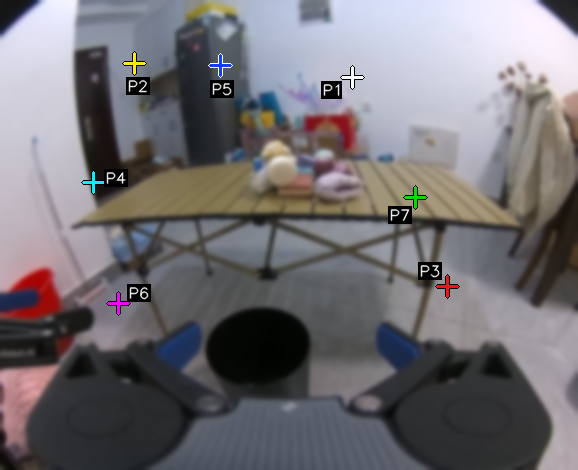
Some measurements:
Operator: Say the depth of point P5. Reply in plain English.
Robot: It's about 2.009 m away.
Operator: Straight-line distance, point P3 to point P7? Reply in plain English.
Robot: They're about 0.695 m apart.
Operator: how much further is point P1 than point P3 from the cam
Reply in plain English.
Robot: Point P1 sits 0.909 m further back.
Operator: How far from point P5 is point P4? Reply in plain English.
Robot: I'd say 2.249 m.
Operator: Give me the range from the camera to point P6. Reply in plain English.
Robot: Maybe 1.084 m.
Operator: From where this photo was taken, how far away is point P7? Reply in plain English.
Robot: Maybe 0.563 m.
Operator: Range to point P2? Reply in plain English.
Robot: Its depth is about 2.580 m.
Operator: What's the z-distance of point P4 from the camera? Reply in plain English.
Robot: I'd say 2.763 m.
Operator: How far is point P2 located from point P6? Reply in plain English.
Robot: Best guess: 3.693 m.
